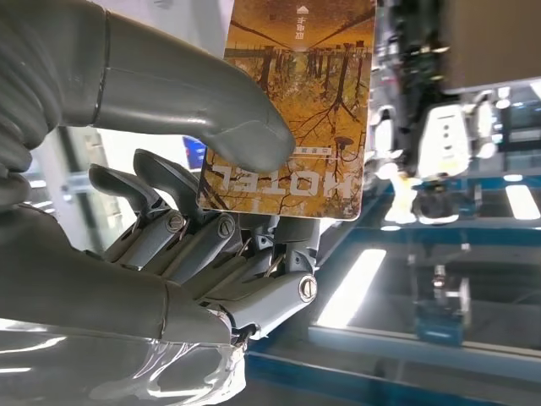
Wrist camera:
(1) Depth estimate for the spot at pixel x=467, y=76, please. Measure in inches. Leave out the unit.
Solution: 7.9
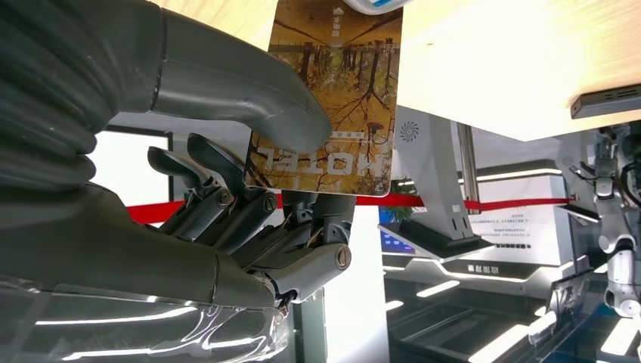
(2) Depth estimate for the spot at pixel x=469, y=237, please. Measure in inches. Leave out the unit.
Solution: 54.4
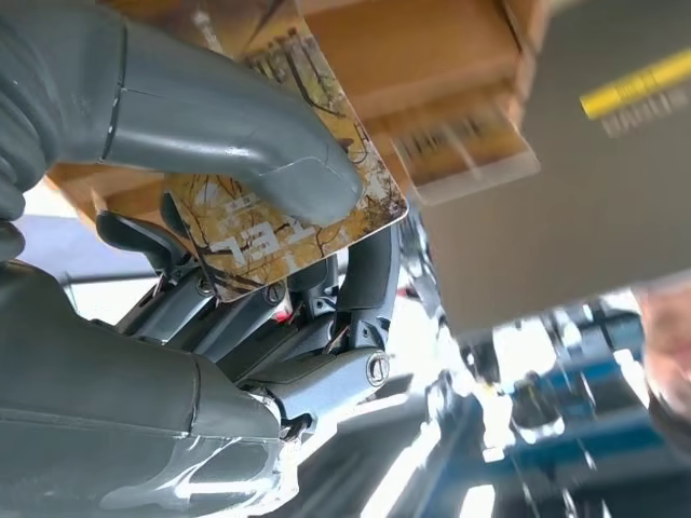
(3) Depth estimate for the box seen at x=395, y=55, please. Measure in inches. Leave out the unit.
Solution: 9.1
